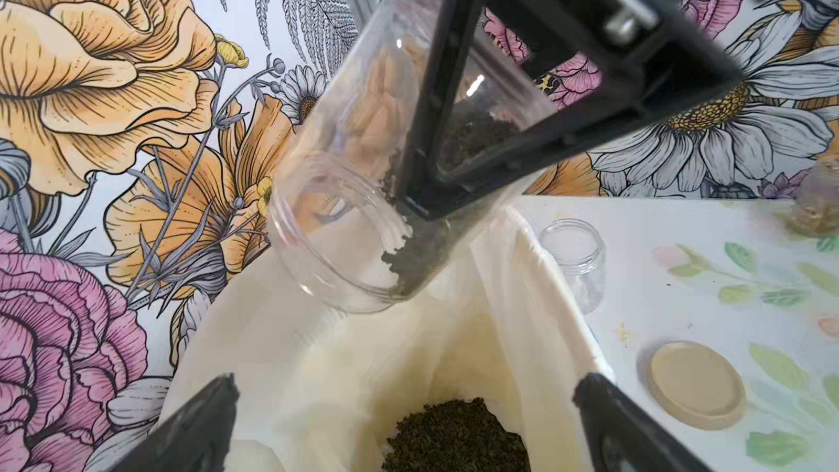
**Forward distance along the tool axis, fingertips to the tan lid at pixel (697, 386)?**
Roughly 18.8 cm.

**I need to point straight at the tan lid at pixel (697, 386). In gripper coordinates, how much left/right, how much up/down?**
Right by 30.3 cm and down by 24.8 cm.

